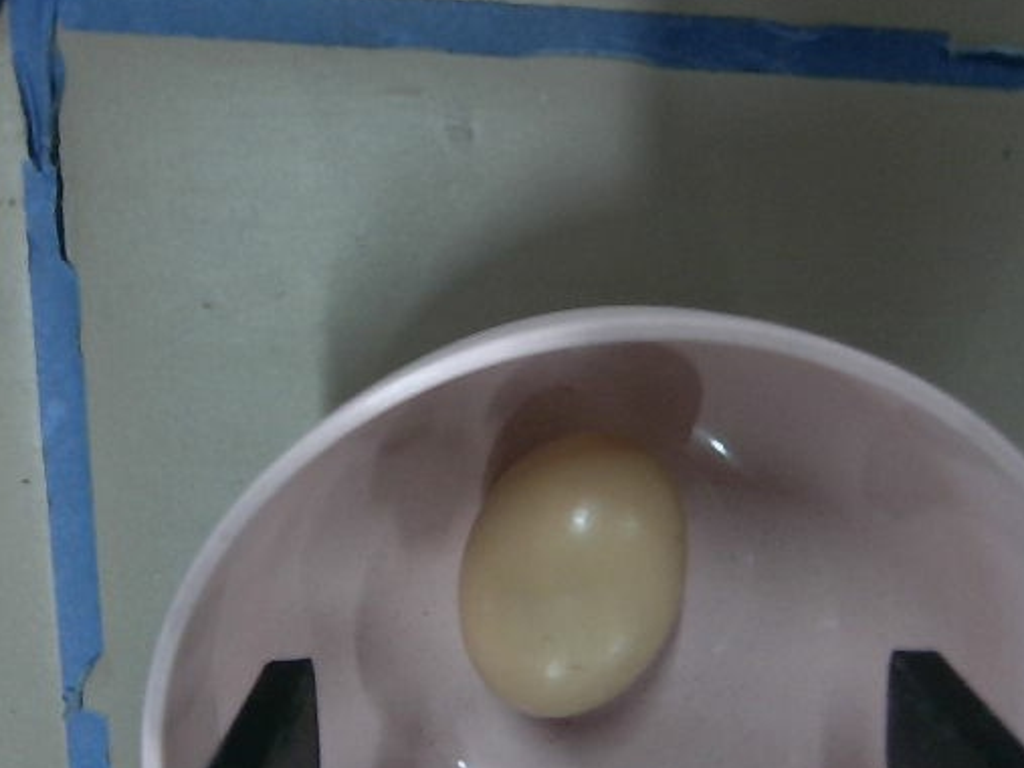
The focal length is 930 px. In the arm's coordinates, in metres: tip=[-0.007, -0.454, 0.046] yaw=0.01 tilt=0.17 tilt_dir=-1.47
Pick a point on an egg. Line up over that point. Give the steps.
Egg: pixel (572, 564)
Spot straight below the gripper: (586, 624)
Error right in the image ≈ -0.003 m
Error up in the image ≈ 0.012 m
Image right, in the arm's axes = (cos(yaw), sin(yaw)) = (cos(0.01), sin(0.01)) = (1.000, 0.010)
Image up, in the arm's axes = (-sin(yaw), cos(yaw)) = (-0.010, 1.000)
Move = error right × image right + error up × image up = -0.003 × (1.000, 0.010) + 0.012 × (-0.010, 1.000) = (-0.003, 0.012) m
Target = tip + move = (-0.007, -0.454) + (-0.003, 0.012) = (-0.010, -0.442) m
Distance to move = √((-0.003)² + 0.012²) = 0.012 m
Already lined up (within 0.02 m)? 0.012 < 0.02, so yes
